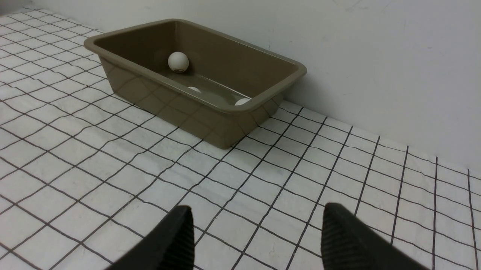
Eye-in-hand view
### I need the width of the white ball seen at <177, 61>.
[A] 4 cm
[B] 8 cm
A

